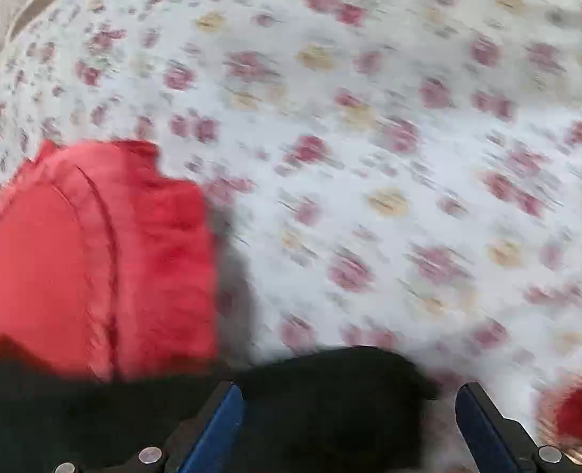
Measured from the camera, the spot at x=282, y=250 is twenty-five centimetres away.
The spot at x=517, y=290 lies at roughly twenty-one centimetres from the camera.
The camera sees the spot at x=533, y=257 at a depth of twenty-one centimetres.
